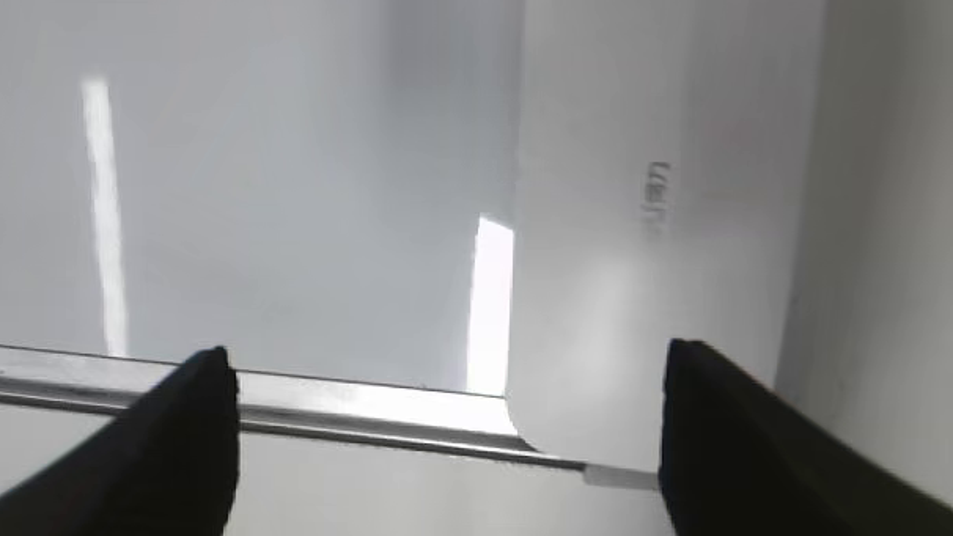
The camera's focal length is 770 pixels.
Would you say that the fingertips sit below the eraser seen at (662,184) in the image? Yes.
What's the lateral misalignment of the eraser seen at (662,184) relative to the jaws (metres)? For the eraser seen at (662,184): 0.051 metres to the right.
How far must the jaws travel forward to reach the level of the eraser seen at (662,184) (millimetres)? 64 millimetres along the approach axis.
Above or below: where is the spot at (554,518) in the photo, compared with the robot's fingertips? In the photo, the spot at (554,518) is below the robot's fingertips.
